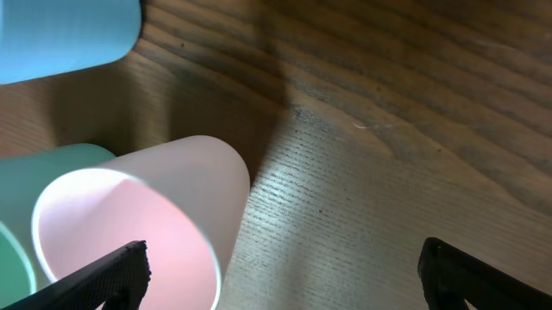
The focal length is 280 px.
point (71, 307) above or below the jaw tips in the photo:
below
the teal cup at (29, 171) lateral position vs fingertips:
120 mm left
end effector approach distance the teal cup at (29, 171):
46 mm
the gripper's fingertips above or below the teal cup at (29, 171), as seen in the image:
below
